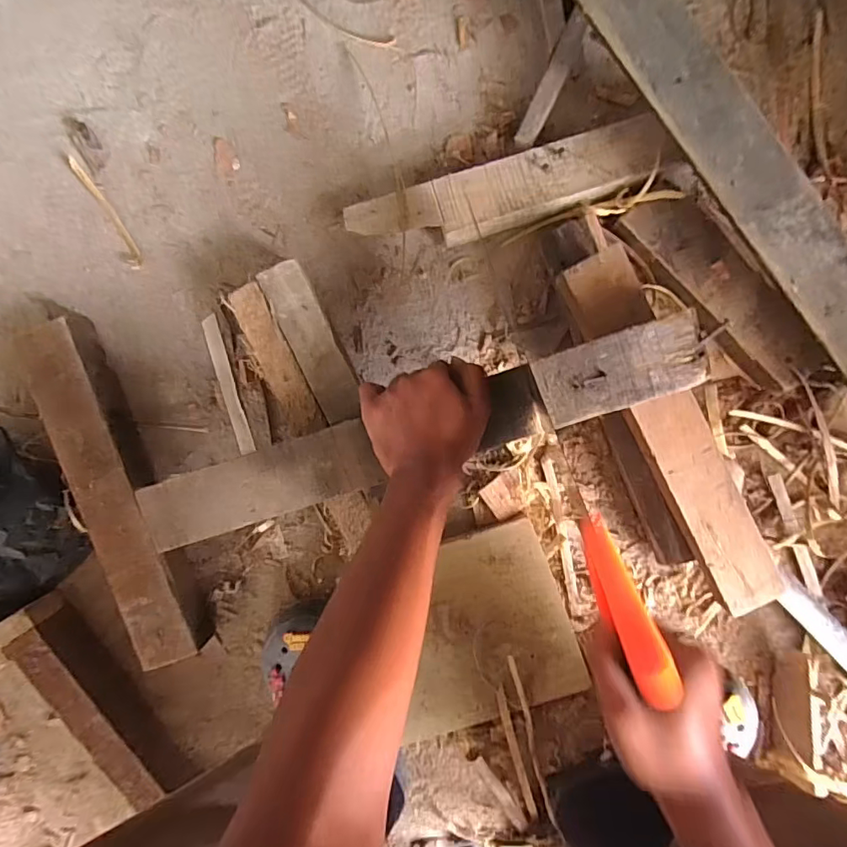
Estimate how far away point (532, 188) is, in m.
0.497
